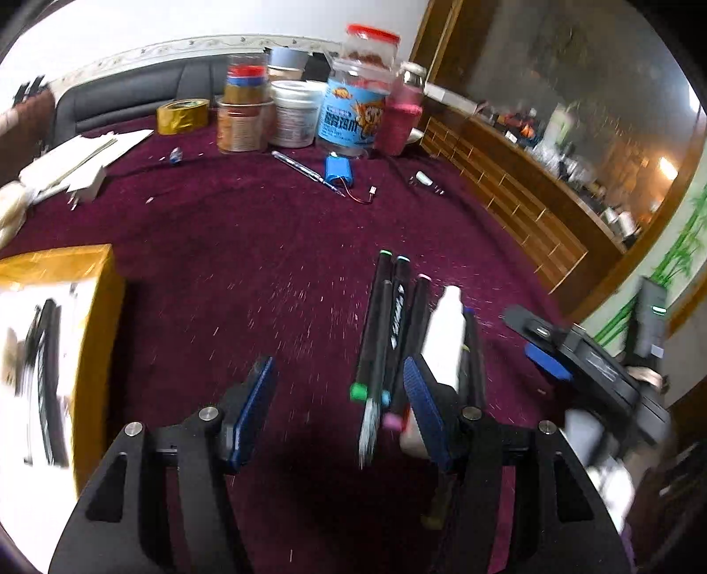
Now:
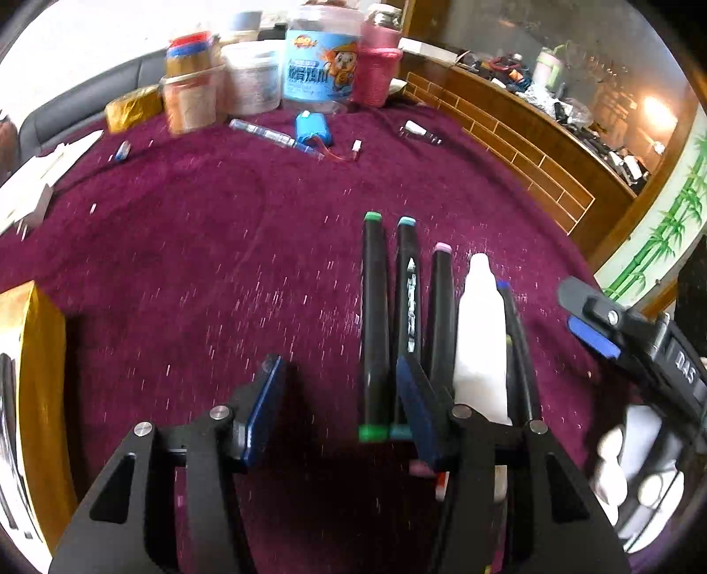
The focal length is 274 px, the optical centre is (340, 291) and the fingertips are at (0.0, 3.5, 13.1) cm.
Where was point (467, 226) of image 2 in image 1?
[451, 266]
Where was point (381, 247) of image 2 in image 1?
[380, 272]
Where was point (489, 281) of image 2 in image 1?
[457, 306]
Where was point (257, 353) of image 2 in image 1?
[284, 330]
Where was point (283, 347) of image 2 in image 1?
[302, 329]
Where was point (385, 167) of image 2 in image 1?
[393, 210]
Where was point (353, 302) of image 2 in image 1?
[354, 306]
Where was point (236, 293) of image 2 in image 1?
[272, 287]
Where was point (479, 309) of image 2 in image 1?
[445, 325]
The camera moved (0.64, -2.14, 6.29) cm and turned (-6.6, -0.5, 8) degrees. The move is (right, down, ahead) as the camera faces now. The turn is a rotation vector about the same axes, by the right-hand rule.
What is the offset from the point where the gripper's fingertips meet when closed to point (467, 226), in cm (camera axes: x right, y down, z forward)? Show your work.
Same point in image 1: (451, 266)
Lens distortion: too large to triangulate
Depth by eye ≈ 22.1 cm
Right of the camera ≈ 11.4 cm
Down from the camera ≈ -5.8 cm
Offset = (right, down, depth) − fingertips = (11.4, -5.8, 22.1) − (0.0, 3.5, 13.1) = (11.4, -9.3, 9.0) cm
Between the fingers? no
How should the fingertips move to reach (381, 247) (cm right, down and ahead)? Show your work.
Same point in image 1: (380, 272)
Lens distortion: small
Corrected for the turn = (380, 272) rotated by (6.6, 0.5, -8) degrees = (378, 234)
Shift in y = 234 − 247 = -13 px
Pixels from centre = 234 − 291 = -57 px
Depth = (focal length × move down − pixels from centre × move ahead) / shift = (274 × (-2.14) − (-57) × 6.29) / (-13) = (-586.36 − (-358.53)) / (-13) = -227.83 / (-13) = 17.5 cm
Right of the camera = (x − centre x) × depth / focal length = (381 − 340) × 17.5 / 274 = 2.6 cm
Down from the camera = (y − centre y) × depth / focal length = (247 − 291) × 17.5 / 274 = -2.8 cm
Offset = (right, down, depth) − fingertips = (2.6, -2.8, 17.5) − (0.0, 3.5, 13.1) = (2.6, -6.3, 4.4) cm
Between the fingers? no
